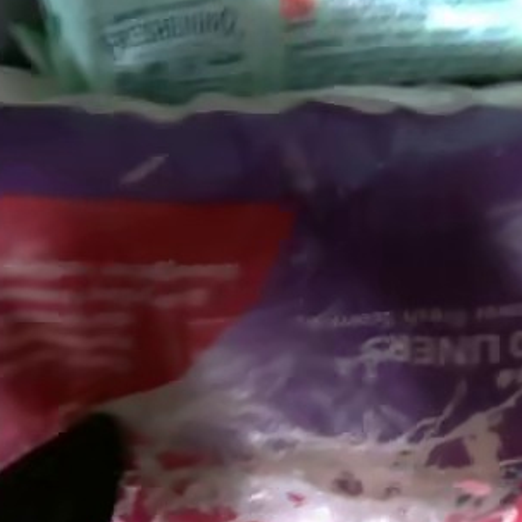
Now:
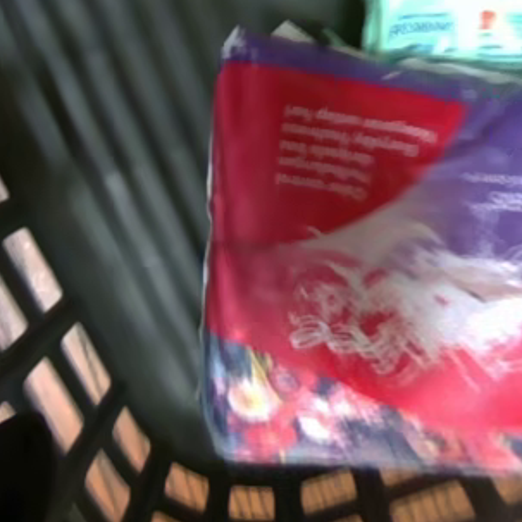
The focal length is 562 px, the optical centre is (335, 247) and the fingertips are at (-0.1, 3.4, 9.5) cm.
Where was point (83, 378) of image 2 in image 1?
out of view
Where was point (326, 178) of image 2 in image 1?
[54, 357]
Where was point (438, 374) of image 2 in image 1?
out of view
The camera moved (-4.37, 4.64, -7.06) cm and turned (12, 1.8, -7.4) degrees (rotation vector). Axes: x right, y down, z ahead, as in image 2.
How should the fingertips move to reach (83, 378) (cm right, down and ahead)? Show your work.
Same point in image 1: out of view, so can't triangulate
Estimated depth ≈ 17.8 cm
Right of the camera = (x − centre x) × depth / focal length = (83 − 335) × 17.8 / 562 = -8.0 cm
Down from the camera = (y − centre y) × depth / focal length = (378 − 247) × 17.8 / 562 = 4.1 cm
Offset = (right, down, depth) − fingertips = (-8.0, 4.1, 17.8) − (-0.1, 3.4, 9.5) = (-7.9, 0.7, 8.3) cm
Between the fingers? no
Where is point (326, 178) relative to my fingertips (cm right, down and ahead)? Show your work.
Same point in image 1: (54, 357)
Lens distortion: small
With the camera's turn undone = (54, 357) rotated by (-12, -1.8, 7.4) degrees = (-7, 447)
Disparity in x = -7 − 326 = -333 px
Pixels from centre = -7 − 335 = -342 px
Depth = (focal length × move right − pixels from centre × move ahead) / disparity = (562 × (-4.37) − (-342) × (-7.06)) / (-333) = (-2455.94 − 2414.52) / (-333) = -4870.46 / (-333) = 14.6 cm
Right of the camera = (x − centre x) × depth / focal length = (326 − 335) × 14.6 / 562 = -0.2 cm
Down from the camera = (y − centre y) × depth / focal length = (178 − 247) × 14.6 / 562 = -1.8 cm
Offset = (right, down, depth) − fingertips = (-0.2, -1.8, 14.6) − (-0.1, 3.4, 9.5) = (-0.1, -5.2, 5.1) cm
Between the fingers? no
